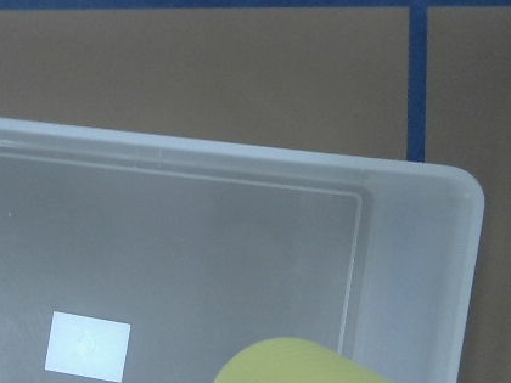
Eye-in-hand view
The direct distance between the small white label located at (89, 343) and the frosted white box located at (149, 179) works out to 9.9 centimeters.
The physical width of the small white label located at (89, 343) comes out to 4.4 centimeters.
